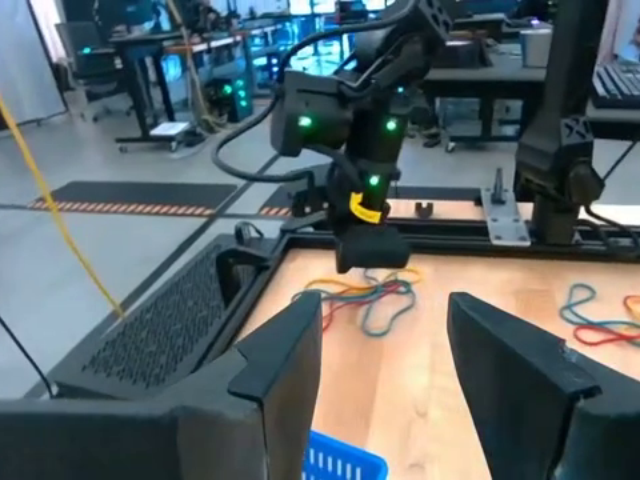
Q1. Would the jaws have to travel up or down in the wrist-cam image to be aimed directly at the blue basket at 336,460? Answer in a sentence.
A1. Shift down, then it points at the blue basket at 336,460.

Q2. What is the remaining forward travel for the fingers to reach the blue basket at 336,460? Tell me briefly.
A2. Close to 12.4 cm.

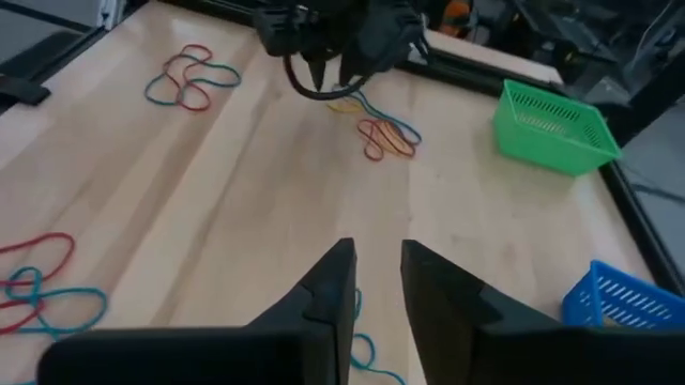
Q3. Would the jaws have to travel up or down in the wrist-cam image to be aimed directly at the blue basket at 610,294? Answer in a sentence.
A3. Shift down, then it points at the blue basket at 610,294.

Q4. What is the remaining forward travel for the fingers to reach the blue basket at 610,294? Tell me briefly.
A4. Close to 17.8 cm.

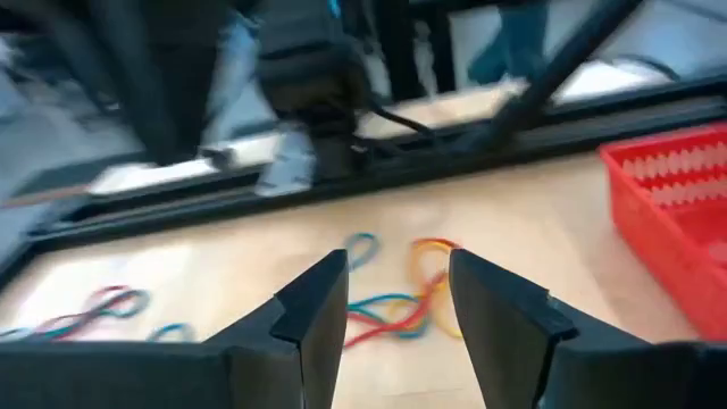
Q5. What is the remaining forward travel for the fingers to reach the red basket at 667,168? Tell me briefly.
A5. Close to 14.2 cm.

